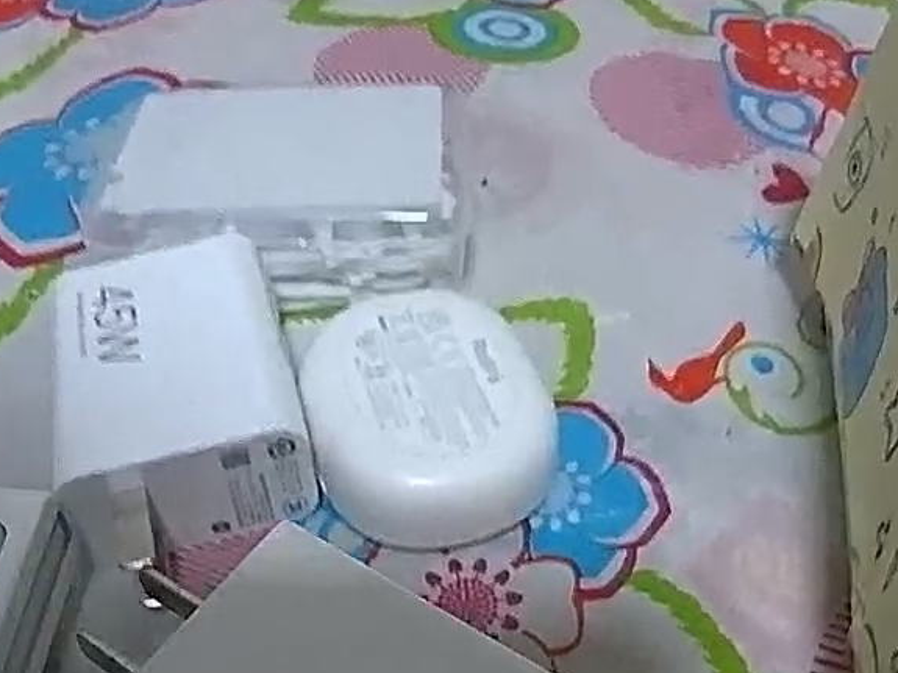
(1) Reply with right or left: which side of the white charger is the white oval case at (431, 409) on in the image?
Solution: Right.
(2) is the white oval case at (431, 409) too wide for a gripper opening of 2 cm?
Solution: Yep.
